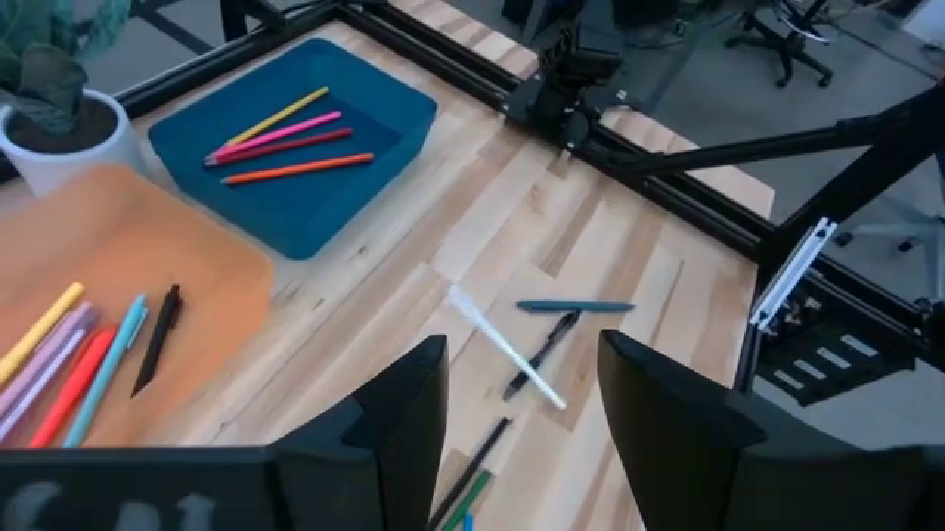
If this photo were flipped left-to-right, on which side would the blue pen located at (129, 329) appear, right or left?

Right.

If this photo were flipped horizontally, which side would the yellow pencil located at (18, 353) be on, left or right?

Right.

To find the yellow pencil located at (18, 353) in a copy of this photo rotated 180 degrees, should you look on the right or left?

Right.

